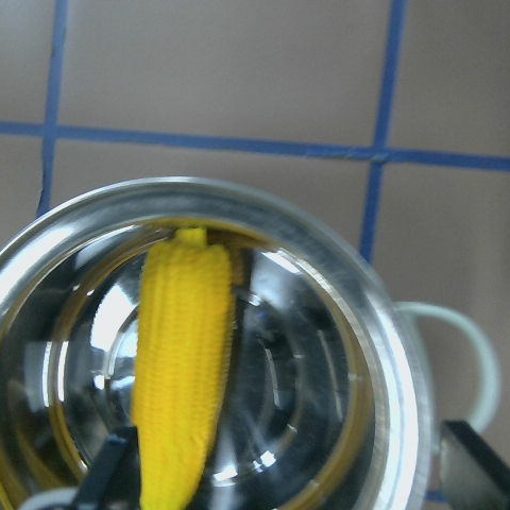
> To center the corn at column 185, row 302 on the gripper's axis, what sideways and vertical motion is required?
left: 0.048 metres and up: 0.021 metres
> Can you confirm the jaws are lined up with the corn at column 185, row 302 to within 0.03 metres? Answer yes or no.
no
